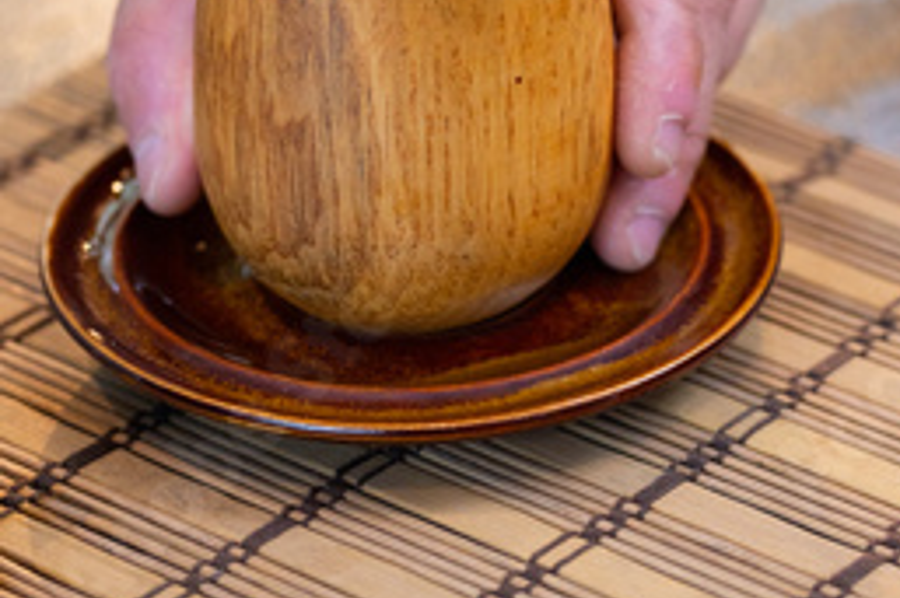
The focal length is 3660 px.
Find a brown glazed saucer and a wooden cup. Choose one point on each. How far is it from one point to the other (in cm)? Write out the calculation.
Brown glazed saucer: at (400, 382), depth ≈ 68.5 cm
Wooden cup: at (400, 61), depth ≈ 66.4 cm
Gap across the image ≈ 6.0 cm
Depth gap = 68.5 − 66.4 = 2.1 cm
Total distance = √(gap across the image² + depth gap²) = √(6.0² + 2.1²) = 6.4 cm
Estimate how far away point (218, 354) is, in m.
0.694
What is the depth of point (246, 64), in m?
0.675
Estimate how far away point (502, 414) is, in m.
0.670
